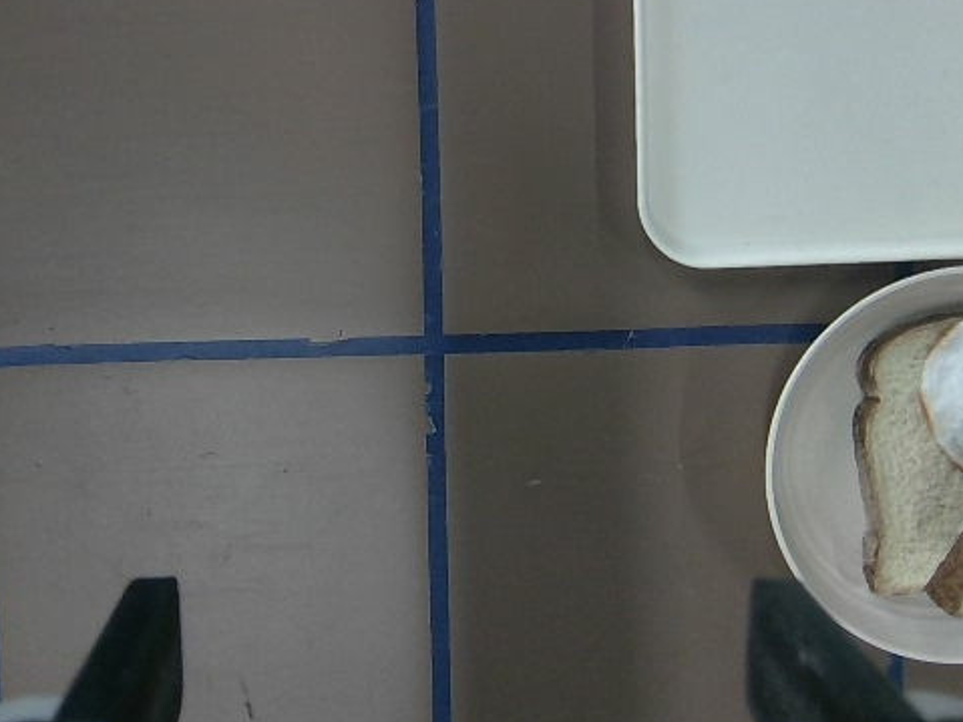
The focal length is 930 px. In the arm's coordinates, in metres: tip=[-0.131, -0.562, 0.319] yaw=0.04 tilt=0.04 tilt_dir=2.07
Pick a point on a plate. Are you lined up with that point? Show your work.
Plate: pixel (811, 473)
Spot straight below the gripper: (421, 335)
Offset right in the picture ≈ 0.199 m
Offset up in the picture ≈ -0.072 m
Picture right, in the arm's axes = (cos(yaw), sin(yaw)) = (cos(0.04), sin(0.04)) = (0.999, 0.040)
Picture up, in the arm's axes = (-sin(yaw), cos(yaw)) = (-0.040, 0.999)
Move = offset right × picture right + offset up × picture up = 0.199 × (0.999, 0.040) + (-0.072) × (-0.040, 0.999) = (0.202, -0.064) m
Target = tip + move = (-0.131, -0.562) + (0.202, -0.064) = (0.071, -0.626) m
Distance to move = √(0.202² + (-0.064)²) = 0.212 m
Lined up (within 0.02 m)? 0.212 ≥ 0.02, so no
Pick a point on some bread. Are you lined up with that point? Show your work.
Bread: pixel (917, 495)
Spot straight below the gripper: (421, 335)
Offset right in the picture ≈ 0.246 m
Offset up in the picture ≈ -0.080 m
Picture right, in the arm's axes = (cos(yaw), sin(yaw)) = (cos(0.04), sin(0.04)) = (0.999, 0.040)
Picture up, in the arm's axes = (-sin(yaw), cos(yaw)) = (-0.040, 0.999)
Move = offset right × picture right + offset up × picture up = 0.246 × (0.999, 0.040) + (-0.080) × (-0.040, 0.999) = (0.249, -0.070) m
Target = tip + move = (-0.131, -0.562) + (0.249, -0.070) = (0.118, -0.632) m
Distance to move = √(0.249² + (-0.070)²) = 0.259 m
Lined up (within 0.02 m)? 0.259 ≥ 0.02, so no
